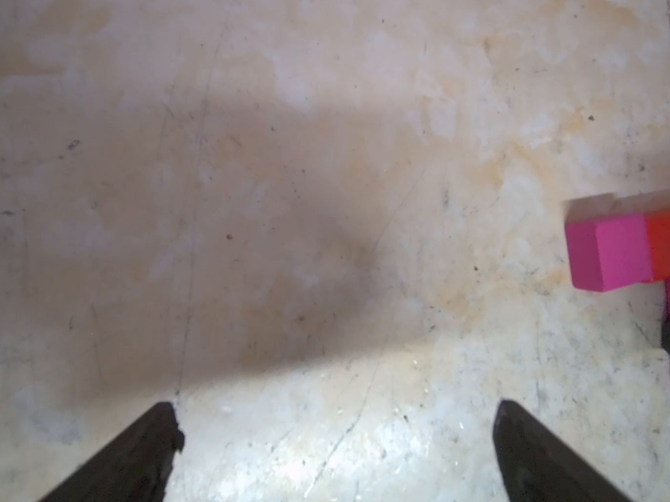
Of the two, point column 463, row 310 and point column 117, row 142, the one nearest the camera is point column 117, row 142.
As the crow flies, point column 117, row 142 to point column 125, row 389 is 8.0 cm.
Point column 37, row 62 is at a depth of 10.5 cm.
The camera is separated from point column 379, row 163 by 13.6 cm.
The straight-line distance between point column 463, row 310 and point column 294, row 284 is 7.6 cm.
